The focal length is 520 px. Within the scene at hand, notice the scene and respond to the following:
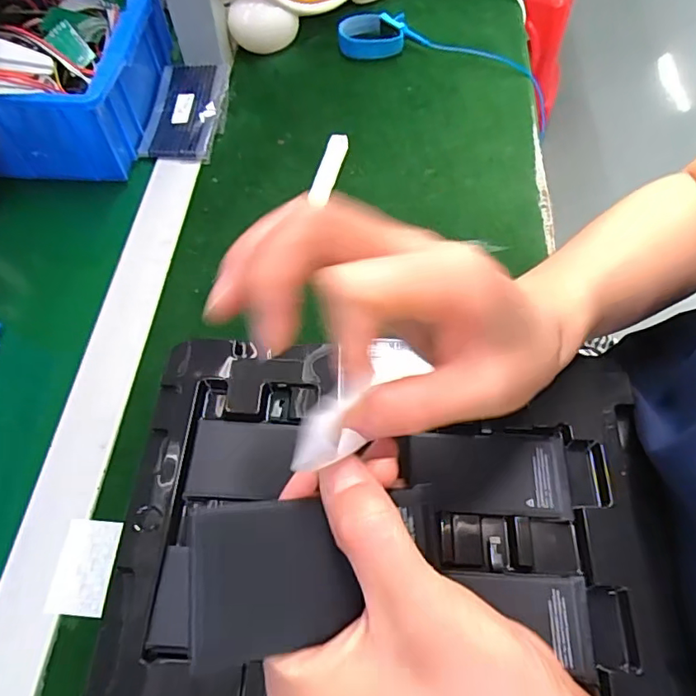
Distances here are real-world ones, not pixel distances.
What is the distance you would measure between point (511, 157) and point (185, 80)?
1.013 feet

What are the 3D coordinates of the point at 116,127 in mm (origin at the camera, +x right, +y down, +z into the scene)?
(-189, -180, 421)

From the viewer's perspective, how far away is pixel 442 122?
1.567ft

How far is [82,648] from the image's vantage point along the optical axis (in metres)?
0.277

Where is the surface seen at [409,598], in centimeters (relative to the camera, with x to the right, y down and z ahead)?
(1.7, 7.0, 14.4)

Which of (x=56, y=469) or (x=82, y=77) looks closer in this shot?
(x=56, y=469)

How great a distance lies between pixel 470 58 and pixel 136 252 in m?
0.374

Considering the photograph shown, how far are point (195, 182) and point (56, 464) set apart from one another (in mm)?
254

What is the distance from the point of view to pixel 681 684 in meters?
0.241

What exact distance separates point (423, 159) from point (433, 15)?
0.760ft

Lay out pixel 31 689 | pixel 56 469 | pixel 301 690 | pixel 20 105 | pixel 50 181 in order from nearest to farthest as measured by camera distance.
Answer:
pixel 301 690 → pixel 31 689 → pixel 56 469 → pixel 20 105 → pixel 50 181

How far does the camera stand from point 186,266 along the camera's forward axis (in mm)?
403

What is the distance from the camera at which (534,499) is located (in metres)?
0.276

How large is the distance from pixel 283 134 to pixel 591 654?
44.2 cm

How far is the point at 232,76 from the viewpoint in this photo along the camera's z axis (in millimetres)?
510

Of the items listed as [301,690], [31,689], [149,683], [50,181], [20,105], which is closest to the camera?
[301,690]

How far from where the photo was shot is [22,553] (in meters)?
0.301

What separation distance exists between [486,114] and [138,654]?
19.34 inches

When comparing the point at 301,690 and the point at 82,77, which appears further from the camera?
the point at 82,77

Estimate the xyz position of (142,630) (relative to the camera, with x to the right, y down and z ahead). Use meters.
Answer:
(-0.098, 0.135, 0.246)

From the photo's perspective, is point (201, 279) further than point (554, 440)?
Yes

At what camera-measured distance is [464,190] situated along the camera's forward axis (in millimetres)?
436

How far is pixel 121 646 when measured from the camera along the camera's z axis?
24.4 centimetres
